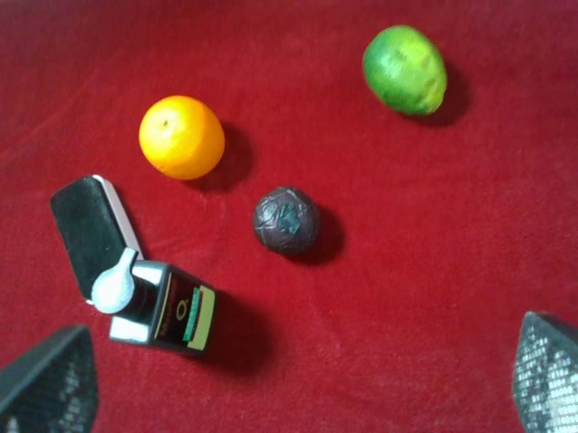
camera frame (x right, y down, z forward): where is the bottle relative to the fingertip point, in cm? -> -9.8, 3.7, 28.7
